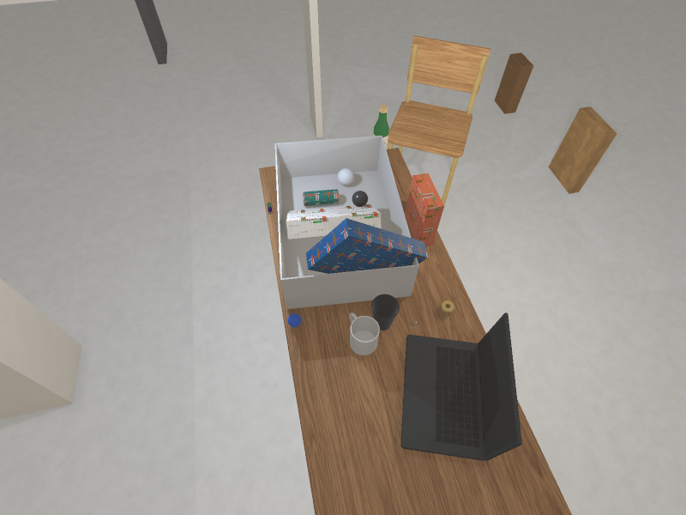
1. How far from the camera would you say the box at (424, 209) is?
1.32 m
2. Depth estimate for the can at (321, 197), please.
1.52 m
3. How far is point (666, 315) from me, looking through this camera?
2.21 m
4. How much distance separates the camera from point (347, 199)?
1.58 m
